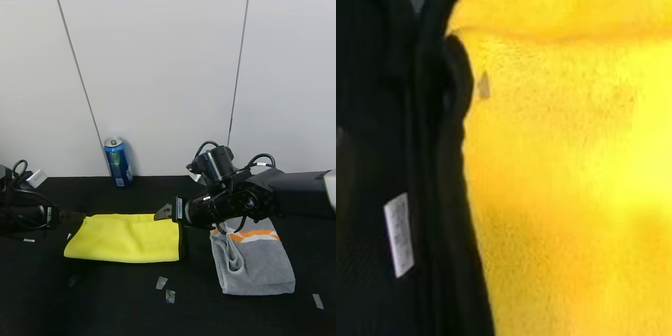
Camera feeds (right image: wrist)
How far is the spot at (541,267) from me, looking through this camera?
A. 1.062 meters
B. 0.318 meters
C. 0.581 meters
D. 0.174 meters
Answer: D. 0.174 meters
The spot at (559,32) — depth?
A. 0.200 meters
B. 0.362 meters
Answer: A. 0.200 meters
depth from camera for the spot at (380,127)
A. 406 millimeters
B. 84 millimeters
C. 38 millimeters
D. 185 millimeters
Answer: D. 185 millimeters
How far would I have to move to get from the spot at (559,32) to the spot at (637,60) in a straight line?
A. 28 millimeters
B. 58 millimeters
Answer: A. 28 millimeters
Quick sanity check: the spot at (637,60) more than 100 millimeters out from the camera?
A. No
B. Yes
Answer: B. Yes
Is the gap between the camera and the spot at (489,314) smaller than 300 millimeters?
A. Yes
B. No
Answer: A. Yes
